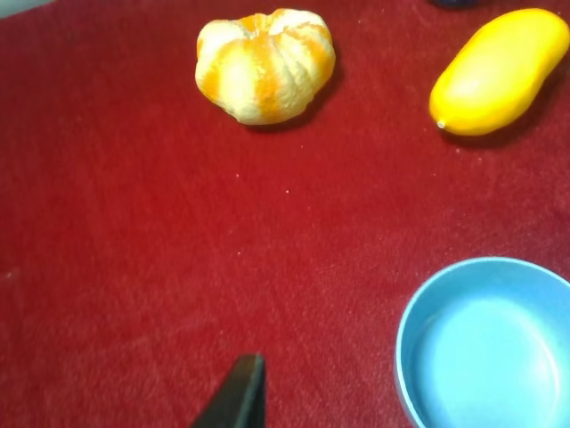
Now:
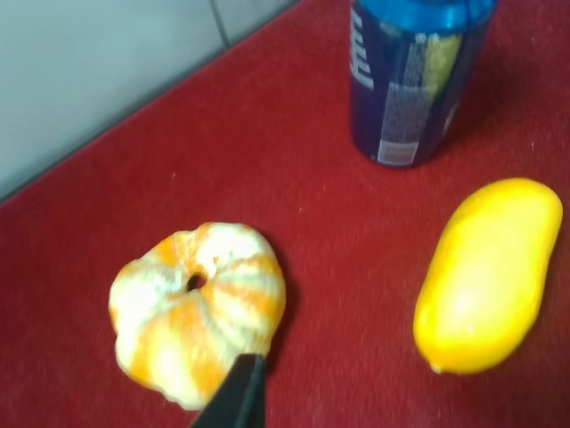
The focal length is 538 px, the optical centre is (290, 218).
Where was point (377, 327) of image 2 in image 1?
[399, 109]
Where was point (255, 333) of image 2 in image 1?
[306, 71]
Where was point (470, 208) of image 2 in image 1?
[497, 16]
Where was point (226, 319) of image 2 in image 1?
[287, 51]
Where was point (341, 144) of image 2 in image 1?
out of view
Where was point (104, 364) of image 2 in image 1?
[179, 92]
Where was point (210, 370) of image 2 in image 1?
[267, 81]
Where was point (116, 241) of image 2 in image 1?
[208, 16]
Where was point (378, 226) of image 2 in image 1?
[419, 43]
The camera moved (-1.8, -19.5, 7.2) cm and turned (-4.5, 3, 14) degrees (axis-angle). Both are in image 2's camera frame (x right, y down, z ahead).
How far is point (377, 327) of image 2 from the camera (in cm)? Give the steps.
Same point in image 1: (399, 109)
Lens distortion: small
Corrected for the turn = (399, 109) rotated by (4.5, -3, -14) degrees = (337, 45)
Shift in y = 45 - 327 = -282 px
Pixels from centre = 45 - 218 = -173 px
Depth = (focal length · move down - pixels from centre · move ahead) / shift = (538 · (-19.5) - (-173) · 7.2) / (-282) = (-10491 - (-1245.6)) / (-282) = -9245.4 / (-282) = 32.8 cm
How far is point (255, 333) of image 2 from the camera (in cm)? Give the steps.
Same point in image 1: (306, 71)
Lens distortion: small
Corrected for the turn = (306, 71) rotated by (4.5, -3, -14) degrees = (236, 29)
Shift in y = 29 - 333 = -304 px
Pixels from centre = 29 - 218 = -189 px
Depth = (focal length · move down - pixels from centre · move ahead) / shift = (538 · (-19.5) - (-189) · 7.2) / (-304) = (-10491 - (-1360.8)) / (-304) = -9130.2 / (-304) = 30.0 cm
